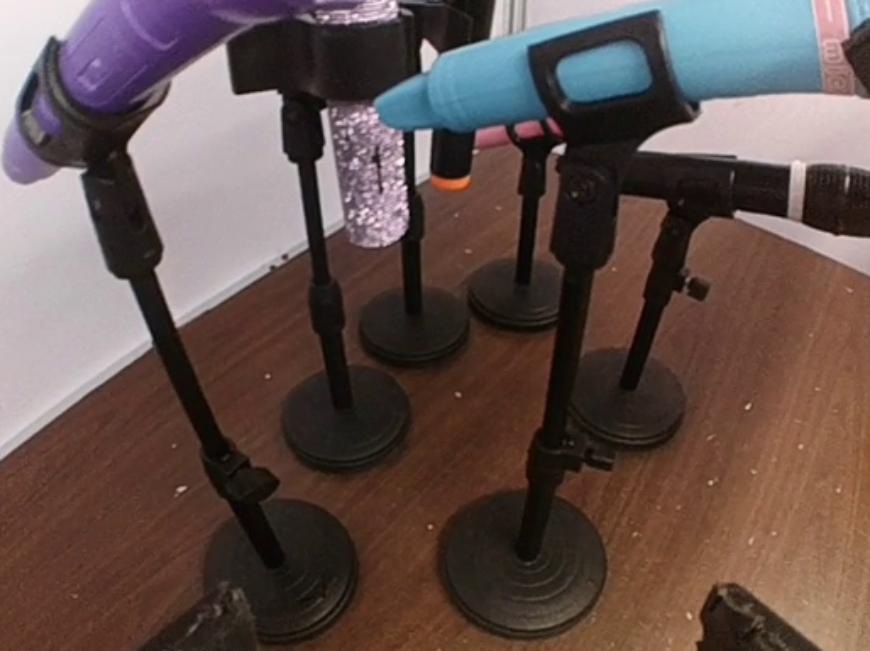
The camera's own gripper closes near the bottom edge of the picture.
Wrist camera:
1. To get the tool pointing straight at the black microphone seen at (840, 200), which way do I go and by how much? Use centimetres.
Right by 21.3 centimetres / up by 3.9 centimetres
2. Identify whether the black stand seen at (523, 563) is left or right of the gripper in the image.
Right
3. tcp to the black microphone seen at (840, 200) along the approach axis, how far
Use centimetres.
~22.8 centimetres
4. how far away is the black stand seen at (523, 563) from the camera in this shot
Use centimetres.
~36.0 centimetres
